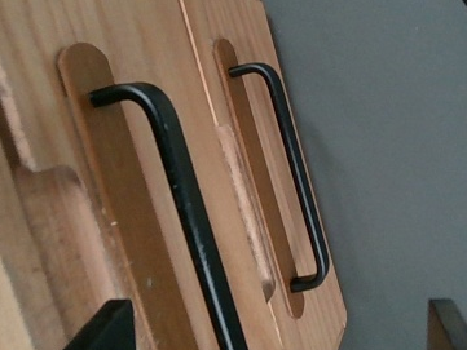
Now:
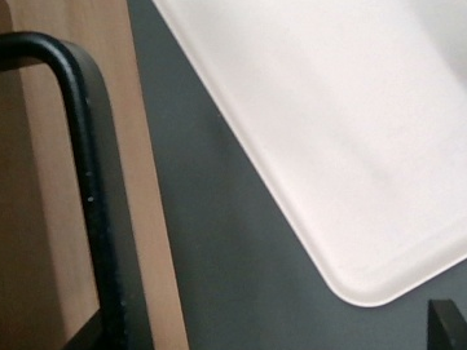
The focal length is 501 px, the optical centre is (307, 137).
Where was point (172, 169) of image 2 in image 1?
[430, 74]
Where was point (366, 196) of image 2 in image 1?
out of view
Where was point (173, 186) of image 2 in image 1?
[431, 89]
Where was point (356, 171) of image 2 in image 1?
out of view
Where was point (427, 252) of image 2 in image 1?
out of view
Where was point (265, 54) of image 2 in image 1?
out of view
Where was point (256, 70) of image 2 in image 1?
out of view
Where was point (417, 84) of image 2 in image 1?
out of view
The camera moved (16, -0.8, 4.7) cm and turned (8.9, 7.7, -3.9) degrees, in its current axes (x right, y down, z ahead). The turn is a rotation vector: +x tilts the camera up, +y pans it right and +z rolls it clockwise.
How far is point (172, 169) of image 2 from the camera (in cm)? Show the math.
Same point in image 1: (430, 74)
Lens distortion: small
Corrected for the turn = (430, 74) rotated by (-8.9, -7.7, 3.9) degrees = (361, 159)
Disparity in x = 361 - 172 = 189 px
Pixels from centre = 361 - 307 = 54 px
Depth = (focal length × move right - pixels from centre × move ahead) / disparity = (501 × 16 - 54 × 4.7) / 189 = (8016 - 253.8) / 189 = 7762.2 / 189 = 41.1 cm
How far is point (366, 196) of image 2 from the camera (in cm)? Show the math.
Same point in image 1: out of view, so can't triangulate
Depth ≈ 38.6 cm
